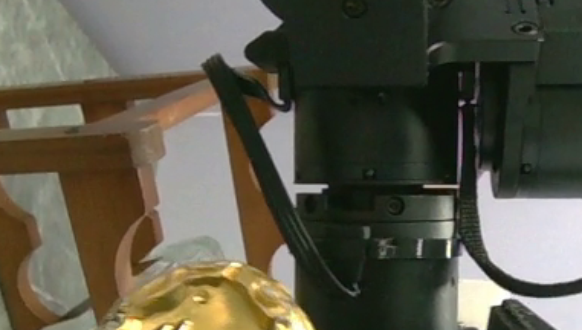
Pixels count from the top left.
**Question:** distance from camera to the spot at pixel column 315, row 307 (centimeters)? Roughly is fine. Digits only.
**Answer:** 20

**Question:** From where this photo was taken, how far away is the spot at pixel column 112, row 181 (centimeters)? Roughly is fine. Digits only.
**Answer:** 30

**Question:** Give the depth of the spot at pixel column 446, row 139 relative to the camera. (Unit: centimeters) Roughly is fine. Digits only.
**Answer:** 20

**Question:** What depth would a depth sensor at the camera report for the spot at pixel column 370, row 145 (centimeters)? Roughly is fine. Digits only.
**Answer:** 19

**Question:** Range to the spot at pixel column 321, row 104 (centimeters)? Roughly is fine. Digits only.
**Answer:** 19

